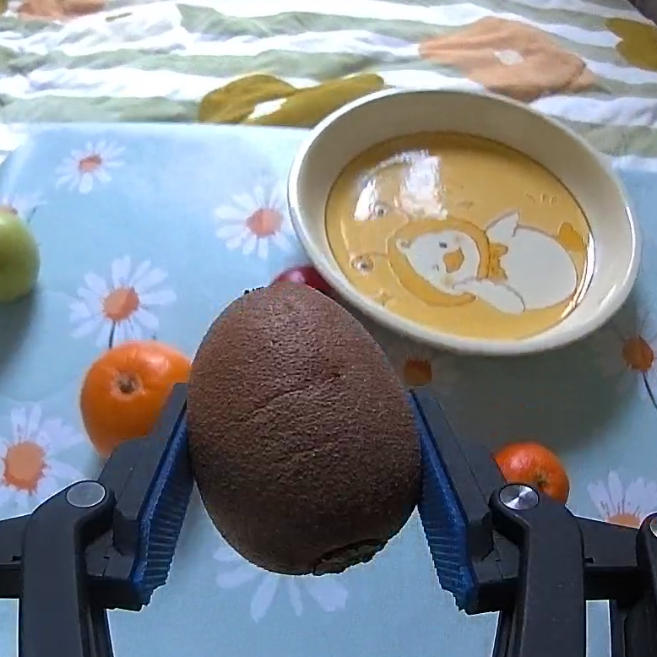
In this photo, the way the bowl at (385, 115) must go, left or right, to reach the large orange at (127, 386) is left.
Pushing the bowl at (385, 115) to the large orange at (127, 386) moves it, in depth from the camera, closer
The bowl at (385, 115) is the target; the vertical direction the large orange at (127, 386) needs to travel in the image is up.
